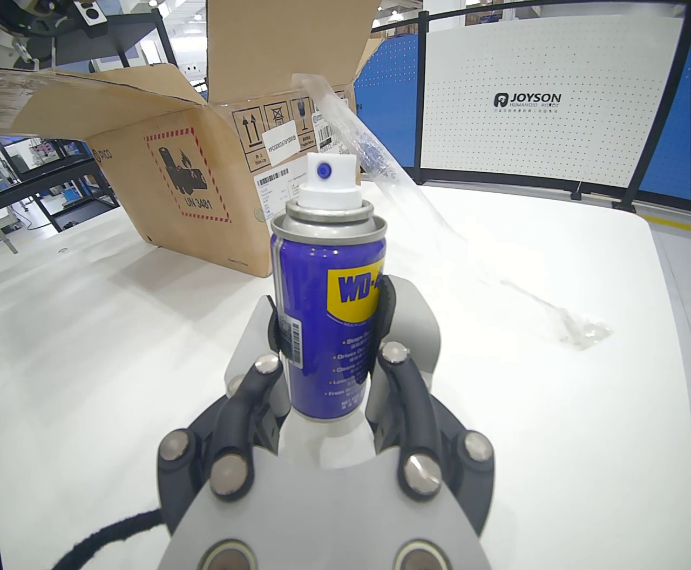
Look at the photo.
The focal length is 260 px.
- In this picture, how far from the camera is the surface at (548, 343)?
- About 0.167 metres
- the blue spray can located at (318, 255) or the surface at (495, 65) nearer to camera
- The blue spray can located at (318, 255)
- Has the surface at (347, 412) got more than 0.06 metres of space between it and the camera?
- Yes
